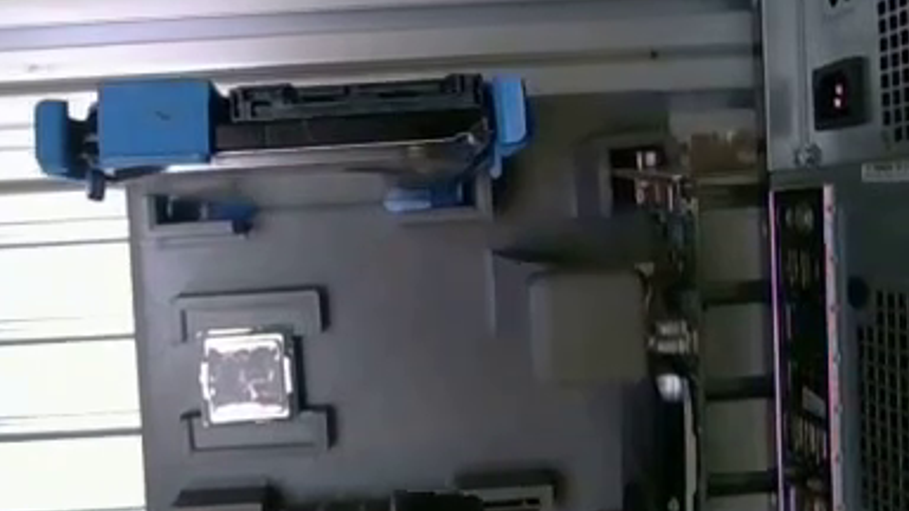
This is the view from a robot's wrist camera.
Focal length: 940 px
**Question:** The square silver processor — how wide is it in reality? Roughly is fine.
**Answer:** Close to 0.04 m.

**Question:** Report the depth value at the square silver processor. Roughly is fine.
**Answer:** Estimated at 0.36 m.

